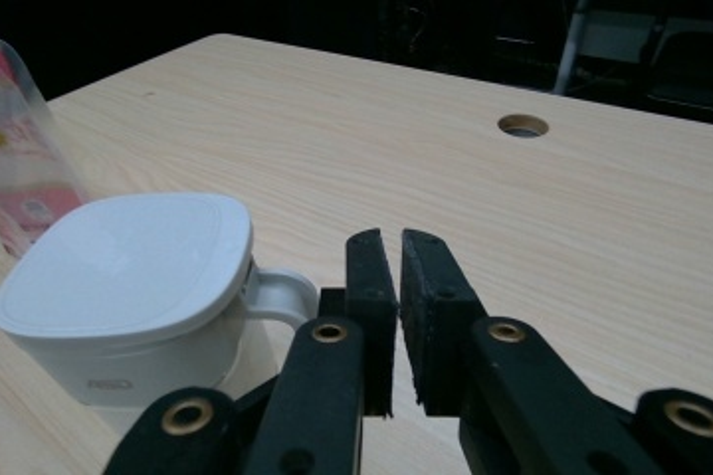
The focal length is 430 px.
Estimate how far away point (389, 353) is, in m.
0.080
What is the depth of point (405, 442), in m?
0.215
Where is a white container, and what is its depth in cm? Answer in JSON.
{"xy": [131, 297], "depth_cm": 14.4}
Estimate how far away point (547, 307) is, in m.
0.269
